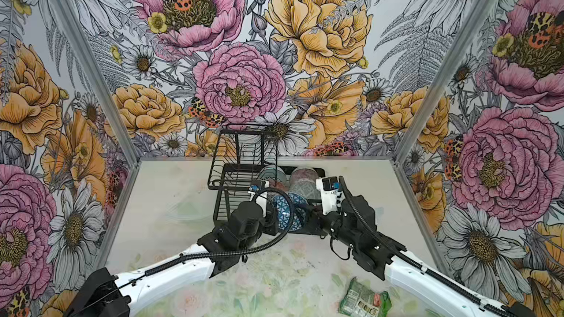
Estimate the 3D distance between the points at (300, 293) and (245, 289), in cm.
17.1
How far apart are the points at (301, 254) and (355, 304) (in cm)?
22.5
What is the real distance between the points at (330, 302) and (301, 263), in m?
0.15
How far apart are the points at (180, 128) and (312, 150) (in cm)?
58.3
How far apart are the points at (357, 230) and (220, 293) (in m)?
0.48
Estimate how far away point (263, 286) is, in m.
0.88
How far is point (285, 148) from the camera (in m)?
1.25
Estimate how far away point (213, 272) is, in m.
0.58
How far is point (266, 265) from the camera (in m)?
0.92
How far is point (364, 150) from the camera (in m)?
1.27
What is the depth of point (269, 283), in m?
0.88
